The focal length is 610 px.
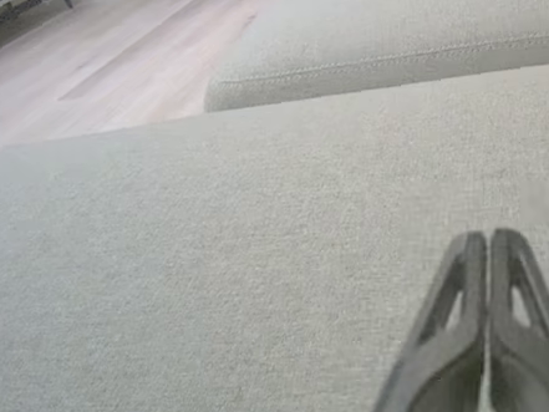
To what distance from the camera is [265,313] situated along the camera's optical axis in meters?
0.297

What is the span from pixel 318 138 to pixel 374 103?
62 mm

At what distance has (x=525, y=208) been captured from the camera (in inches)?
11.08

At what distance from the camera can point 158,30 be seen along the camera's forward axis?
2489mm

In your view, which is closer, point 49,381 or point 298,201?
point 49,381

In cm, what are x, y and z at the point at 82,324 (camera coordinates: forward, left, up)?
(34.6, 8.9, -5.8)

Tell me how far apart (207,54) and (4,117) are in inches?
23.41

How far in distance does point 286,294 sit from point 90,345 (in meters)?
0.096

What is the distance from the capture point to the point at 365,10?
723 millimetres

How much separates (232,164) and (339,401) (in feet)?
0.751

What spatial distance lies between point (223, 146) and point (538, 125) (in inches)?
9.05

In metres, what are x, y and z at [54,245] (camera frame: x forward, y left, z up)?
(0.428, 0.126, -0.024)

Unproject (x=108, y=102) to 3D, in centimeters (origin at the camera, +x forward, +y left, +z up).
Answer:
(193.1, 43.6, 28.7)

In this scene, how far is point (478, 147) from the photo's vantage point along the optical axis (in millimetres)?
345

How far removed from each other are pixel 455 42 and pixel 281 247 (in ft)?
1.296

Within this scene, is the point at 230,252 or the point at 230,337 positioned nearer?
the point at 230,337

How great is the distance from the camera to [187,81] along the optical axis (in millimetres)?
1891

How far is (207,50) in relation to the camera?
6.877 feet

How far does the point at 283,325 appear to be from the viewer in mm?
285

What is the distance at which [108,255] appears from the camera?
1.286 ft
